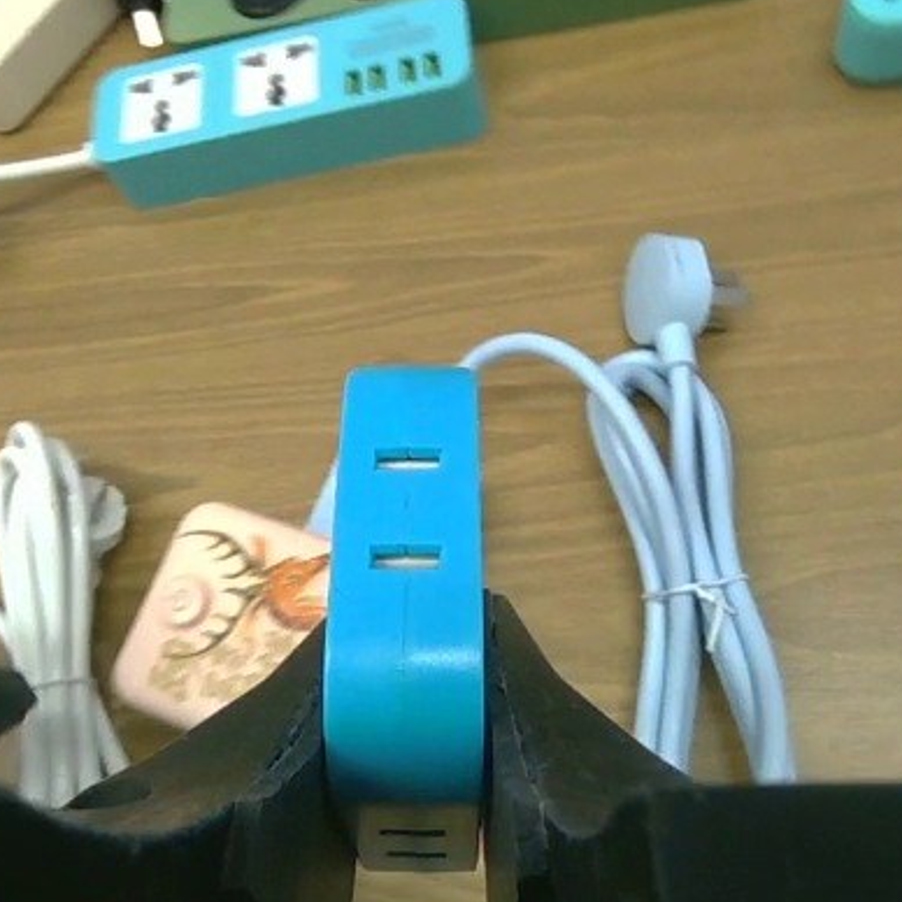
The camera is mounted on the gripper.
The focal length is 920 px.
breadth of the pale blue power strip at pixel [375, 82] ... 6 cm.
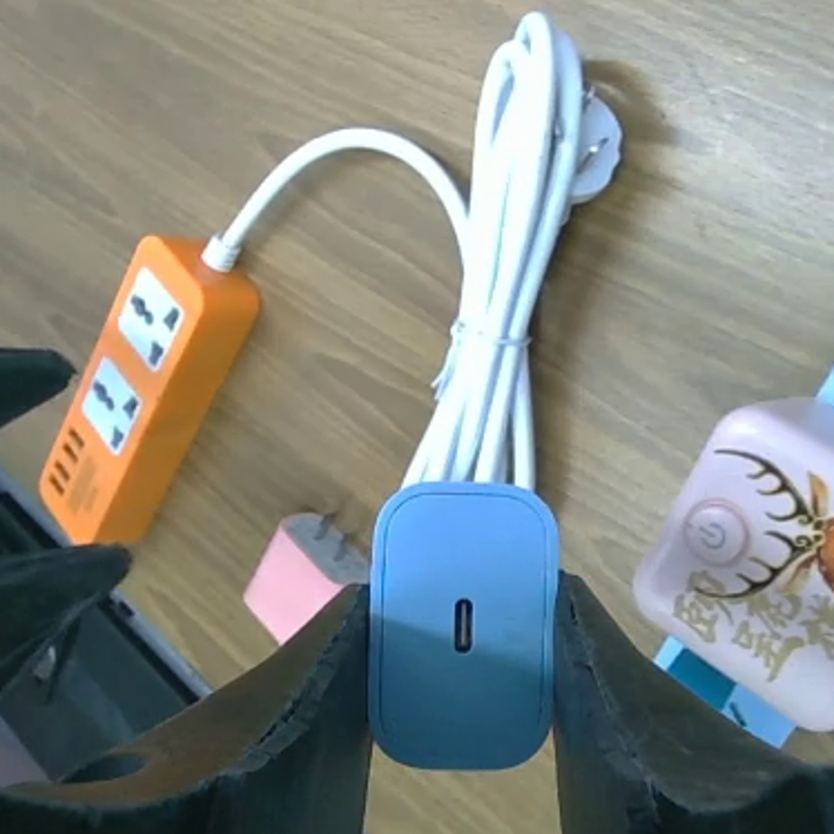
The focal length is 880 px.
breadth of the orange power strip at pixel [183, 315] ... 6 cm.
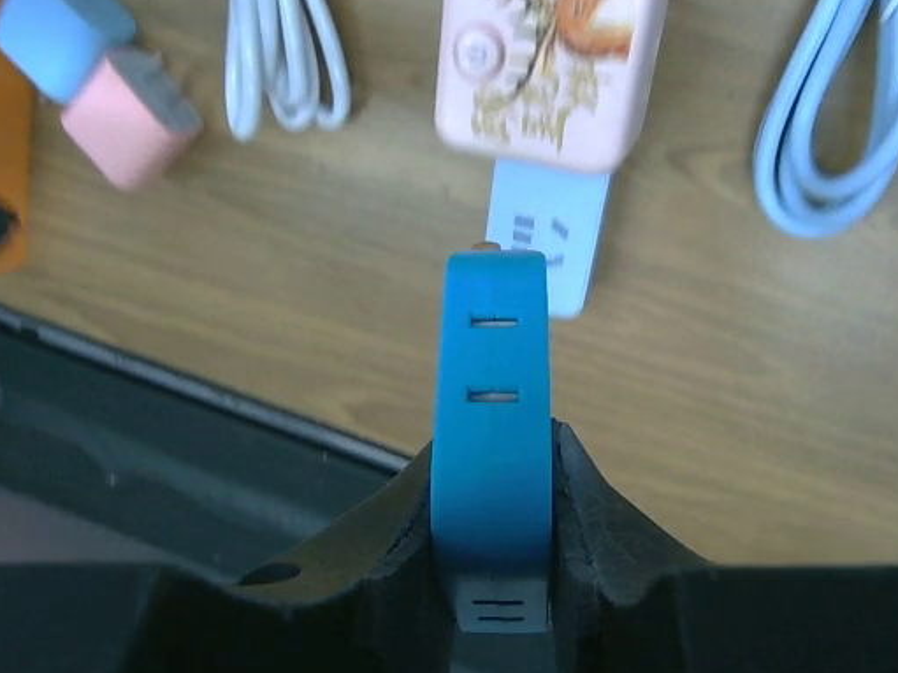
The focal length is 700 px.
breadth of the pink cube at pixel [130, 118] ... 5 cm.
